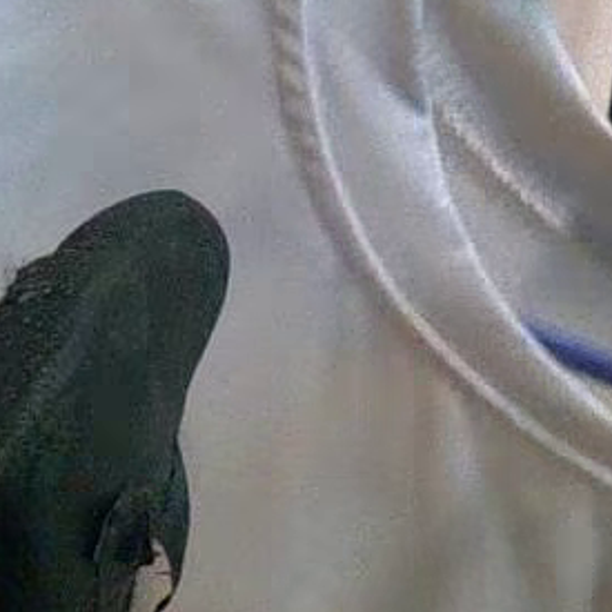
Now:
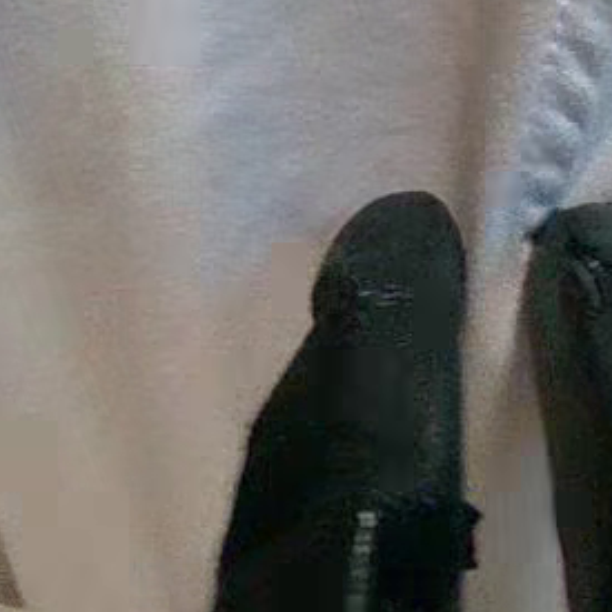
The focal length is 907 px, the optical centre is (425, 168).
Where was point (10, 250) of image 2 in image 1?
out of view
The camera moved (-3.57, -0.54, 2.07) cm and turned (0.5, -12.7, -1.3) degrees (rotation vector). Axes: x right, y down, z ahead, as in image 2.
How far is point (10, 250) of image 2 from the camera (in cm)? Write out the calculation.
Match in image 1: out of view, so can't triangulate
Estimated depth ≈ 13.1 cm
